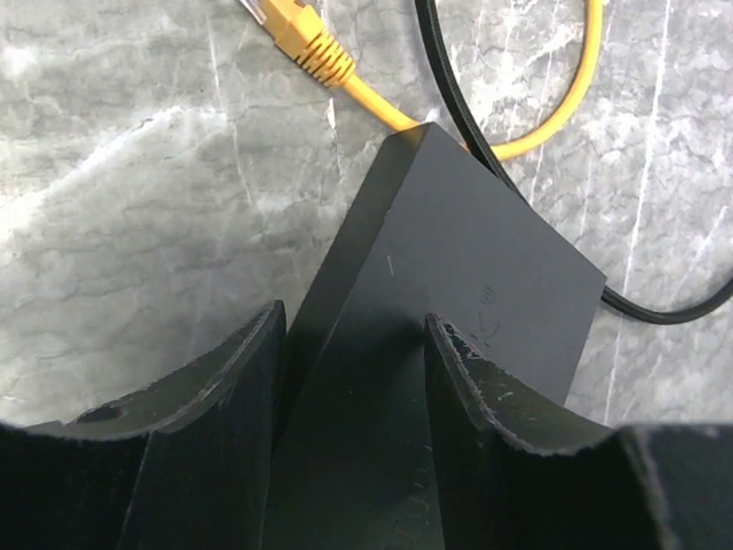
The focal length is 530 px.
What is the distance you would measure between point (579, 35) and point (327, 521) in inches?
8.69

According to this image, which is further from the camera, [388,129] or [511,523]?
[388,129]

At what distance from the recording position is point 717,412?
298 mm

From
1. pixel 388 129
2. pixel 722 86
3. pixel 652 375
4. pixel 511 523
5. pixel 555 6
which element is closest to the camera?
pixel 511 523

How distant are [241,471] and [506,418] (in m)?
0.05

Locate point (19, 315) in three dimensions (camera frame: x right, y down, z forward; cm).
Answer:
(-8.1, 0.9, 12.4)

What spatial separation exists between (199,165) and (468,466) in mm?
109

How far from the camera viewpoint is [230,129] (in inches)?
5.86

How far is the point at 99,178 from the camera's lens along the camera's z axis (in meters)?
0.13

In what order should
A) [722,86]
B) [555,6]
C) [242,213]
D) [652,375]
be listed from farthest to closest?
[722,86], [652,375], [555,6], [242,213]

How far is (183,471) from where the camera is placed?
2.72 inches

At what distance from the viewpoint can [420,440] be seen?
0.15m

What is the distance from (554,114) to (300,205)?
12.2 cm

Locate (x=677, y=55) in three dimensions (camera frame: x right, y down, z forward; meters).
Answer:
(0.167, -0.118, 0.270)

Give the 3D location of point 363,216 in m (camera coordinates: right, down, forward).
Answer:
(-0.001, -0.018, 0.159)

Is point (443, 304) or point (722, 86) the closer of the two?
point (443, 304)

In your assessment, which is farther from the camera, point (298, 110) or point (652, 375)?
point (652, 375)

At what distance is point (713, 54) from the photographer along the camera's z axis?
29.0cm

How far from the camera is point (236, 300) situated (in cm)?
15.1

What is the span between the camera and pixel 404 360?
0.497ft

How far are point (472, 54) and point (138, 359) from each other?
0.16 meters

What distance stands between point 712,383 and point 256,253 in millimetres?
278

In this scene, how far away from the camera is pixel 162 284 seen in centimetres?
14.0
